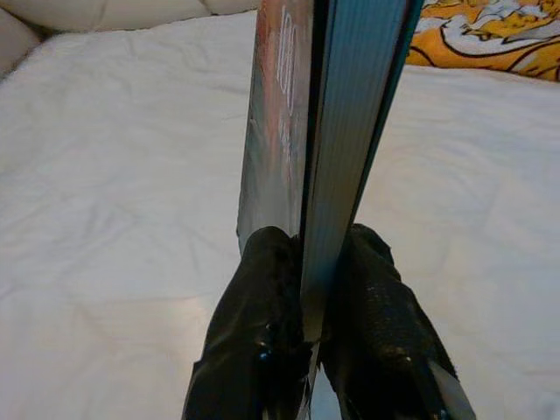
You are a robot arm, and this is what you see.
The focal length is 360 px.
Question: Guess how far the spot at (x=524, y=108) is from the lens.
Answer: Looks like 0.485m.

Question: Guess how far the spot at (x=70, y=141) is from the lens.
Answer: Looks like 0.480m.

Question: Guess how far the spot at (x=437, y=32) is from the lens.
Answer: Looks like 0.622m.

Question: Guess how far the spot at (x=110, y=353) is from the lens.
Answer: Looks like 0.250m.

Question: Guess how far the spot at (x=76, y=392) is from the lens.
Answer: Looks like 0.231m.

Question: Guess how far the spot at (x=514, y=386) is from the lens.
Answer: Looks like 0.229m.

